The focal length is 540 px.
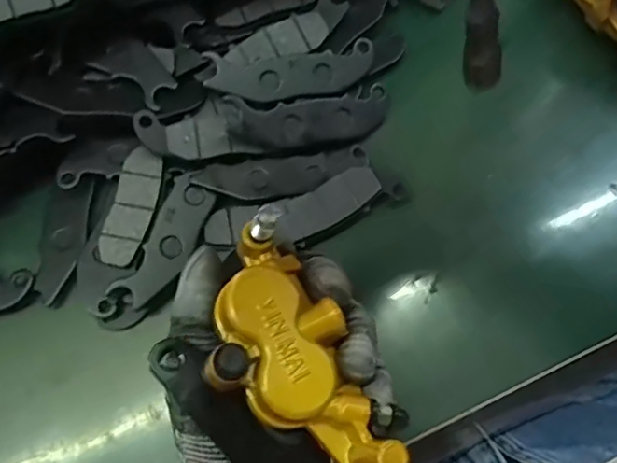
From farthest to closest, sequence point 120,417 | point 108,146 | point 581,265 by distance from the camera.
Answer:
point 581,265, point 108,146, point 120,417

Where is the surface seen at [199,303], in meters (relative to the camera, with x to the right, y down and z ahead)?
(-0.047, 0.031, 0.231)

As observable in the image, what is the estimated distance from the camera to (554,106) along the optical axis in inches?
15.92

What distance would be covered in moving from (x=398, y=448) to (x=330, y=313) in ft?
0.185

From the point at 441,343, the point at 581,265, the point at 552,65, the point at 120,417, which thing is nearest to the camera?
the point at 120,417

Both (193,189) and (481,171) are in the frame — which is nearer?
(193,189)

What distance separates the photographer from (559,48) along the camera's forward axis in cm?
38.0

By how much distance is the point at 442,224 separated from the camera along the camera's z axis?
1.682 ft

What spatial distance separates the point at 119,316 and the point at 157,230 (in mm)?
53

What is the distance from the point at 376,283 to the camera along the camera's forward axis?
55.6 centimetres

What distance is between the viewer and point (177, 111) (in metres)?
0.315

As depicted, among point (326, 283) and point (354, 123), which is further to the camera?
point (354, 123)

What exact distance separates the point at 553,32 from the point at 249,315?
31.0cm

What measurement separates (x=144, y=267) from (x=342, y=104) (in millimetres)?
152

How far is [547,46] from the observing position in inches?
15.17

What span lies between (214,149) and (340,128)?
3.03 inches

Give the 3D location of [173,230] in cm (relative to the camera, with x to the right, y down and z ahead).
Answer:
(-7.7, -0.1, 30.9)

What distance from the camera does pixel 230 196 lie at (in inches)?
12.50

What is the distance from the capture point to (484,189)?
1.572ft

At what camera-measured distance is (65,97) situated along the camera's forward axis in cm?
30.4

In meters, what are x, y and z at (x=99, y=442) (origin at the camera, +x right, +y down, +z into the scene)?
(-0.110, 0.112, 0.286)

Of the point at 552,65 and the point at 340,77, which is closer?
the point at 340,77

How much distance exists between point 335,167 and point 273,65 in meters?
0.072
